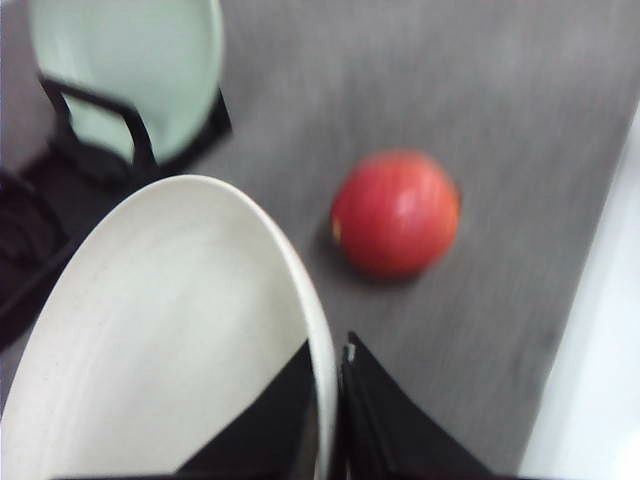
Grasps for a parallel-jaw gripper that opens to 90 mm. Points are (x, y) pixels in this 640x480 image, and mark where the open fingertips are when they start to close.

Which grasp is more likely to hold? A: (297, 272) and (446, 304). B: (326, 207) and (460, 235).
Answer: B

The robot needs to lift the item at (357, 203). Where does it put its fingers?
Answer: [[327, 205], [461, 231]]

